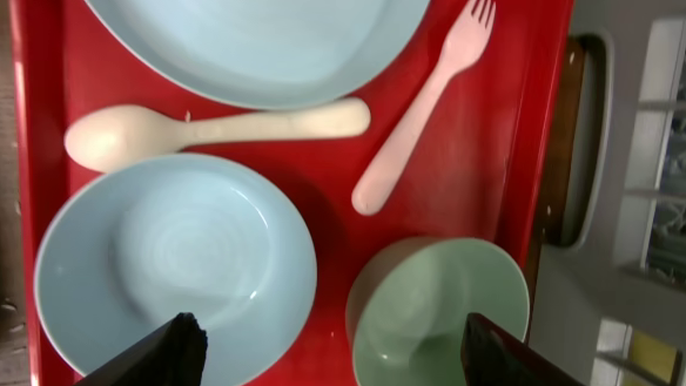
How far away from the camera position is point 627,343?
9.86 inches

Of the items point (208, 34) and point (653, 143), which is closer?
point (208, 34)

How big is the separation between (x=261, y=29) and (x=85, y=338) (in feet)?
0.57

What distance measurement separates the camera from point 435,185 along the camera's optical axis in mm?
255

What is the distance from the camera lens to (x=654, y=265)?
0.24 metres

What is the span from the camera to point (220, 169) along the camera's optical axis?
0.610 feet

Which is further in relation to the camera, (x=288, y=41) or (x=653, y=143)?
(x=653, y=143)

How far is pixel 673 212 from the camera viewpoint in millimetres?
224

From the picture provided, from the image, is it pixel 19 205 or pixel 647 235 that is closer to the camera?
pixel 19 205

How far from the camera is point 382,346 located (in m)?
0.26

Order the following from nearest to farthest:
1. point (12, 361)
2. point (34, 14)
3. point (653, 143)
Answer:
1. point (34, 14)
2. point (12, 361)
3. point (653, 143)

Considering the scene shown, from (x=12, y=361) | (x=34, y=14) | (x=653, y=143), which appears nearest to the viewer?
(x=34, y=14)

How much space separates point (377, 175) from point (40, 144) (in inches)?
6.86

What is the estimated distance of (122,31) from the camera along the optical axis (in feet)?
0.56

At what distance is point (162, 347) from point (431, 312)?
0.738 feet

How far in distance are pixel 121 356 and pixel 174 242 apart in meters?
0.15

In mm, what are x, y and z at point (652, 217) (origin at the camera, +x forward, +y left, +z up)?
(235, -190, -15)

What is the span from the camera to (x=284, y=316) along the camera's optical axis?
20.1cm

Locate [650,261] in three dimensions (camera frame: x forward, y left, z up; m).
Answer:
(0.240, -0.192, -0.043)

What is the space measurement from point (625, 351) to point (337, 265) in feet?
0.66

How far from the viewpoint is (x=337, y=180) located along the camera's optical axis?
0.23 meters

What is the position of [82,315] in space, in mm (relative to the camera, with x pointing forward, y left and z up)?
(171, 120, -57)

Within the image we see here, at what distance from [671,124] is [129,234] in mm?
308
